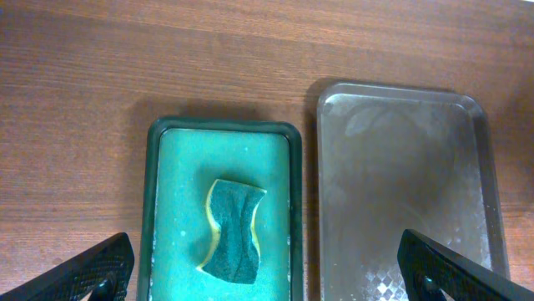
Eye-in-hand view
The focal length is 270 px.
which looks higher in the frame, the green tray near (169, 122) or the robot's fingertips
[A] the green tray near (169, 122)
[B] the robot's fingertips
[A] the green tray near (169, 122)
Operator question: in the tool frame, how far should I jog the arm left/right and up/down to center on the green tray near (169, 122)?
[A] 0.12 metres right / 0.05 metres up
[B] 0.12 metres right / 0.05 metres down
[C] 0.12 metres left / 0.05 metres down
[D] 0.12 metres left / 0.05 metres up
[C] 0.12 metres left / 0.05 metres down
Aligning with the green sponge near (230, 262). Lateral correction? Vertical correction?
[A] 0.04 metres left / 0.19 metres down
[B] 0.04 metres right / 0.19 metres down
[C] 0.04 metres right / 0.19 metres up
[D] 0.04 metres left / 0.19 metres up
[A] 0.04 metres left / 0.19 metres down
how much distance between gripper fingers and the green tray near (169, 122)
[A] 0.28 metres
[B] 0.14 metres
[A] 0.28 metres
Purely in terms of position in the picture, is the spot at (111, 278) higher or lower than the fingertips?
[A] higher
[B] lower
[B] lower
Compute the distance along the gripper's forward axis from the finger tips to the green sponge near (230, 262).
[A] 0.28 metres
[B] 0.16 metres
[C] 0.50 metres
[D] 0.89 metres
[B] 0.16 metres
